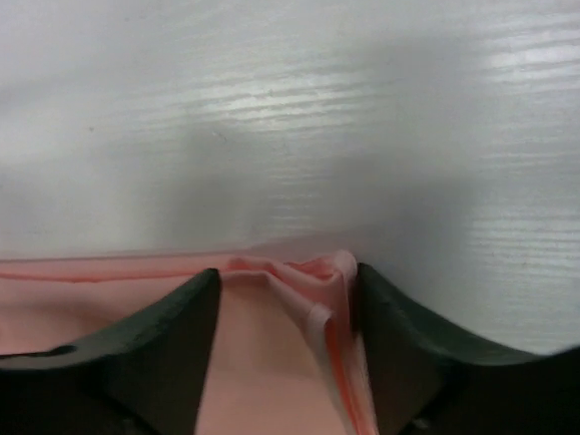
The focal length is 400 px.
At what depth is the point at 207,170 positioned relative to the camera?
0.520 feet

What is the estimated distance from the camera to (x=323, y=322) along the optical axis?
0.443ft

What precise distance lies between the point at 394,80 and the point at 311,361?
0.11m

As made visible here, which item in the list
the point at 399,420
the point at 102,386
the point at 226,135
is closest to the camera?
the point at 102,386

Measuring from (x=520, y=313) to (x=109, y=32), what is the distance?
18.5 cm

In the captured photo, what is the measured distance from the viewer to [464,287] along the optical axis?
14.0 centimetres

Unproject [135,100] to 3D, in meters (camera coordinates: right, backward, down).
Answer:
(-0.061, -0.159, -0.046)

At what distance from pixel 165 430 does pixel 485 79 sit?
0.13 meters

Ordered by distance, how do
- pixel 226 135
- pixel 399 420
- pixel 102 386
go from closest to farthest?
pixel 102 386
pixel 399 420
pixel 226 135

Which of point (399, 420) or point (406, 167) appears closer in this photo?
point (399, 420)

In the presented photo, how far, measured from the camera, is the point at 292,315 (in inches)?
5.82

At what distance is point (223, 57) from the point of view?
143mm

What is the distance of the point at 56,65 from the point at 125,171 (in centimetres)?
5.1

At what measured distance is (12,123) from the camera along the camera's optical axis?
0.598 feet

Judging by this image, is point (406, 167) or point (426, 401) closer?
point (426, 401)

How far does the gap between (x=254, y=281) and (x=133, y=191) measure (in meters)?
0.07

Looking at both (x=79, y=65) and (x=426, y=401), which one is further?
(x=79, y=65)

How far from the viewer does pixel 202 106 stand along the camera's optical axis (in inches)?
5.95

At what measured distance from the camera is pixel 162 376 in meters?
0.09

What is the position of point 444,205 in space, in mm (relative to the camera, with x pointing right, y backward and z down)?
(53, -134, -4)

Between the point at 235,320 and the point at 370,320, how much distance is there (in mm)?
61

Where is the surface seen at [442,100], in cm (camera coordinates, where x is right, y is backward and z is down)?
(4.9, -12.5, -3.7)

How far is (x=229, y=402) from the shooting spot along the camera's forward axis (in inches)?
6.86
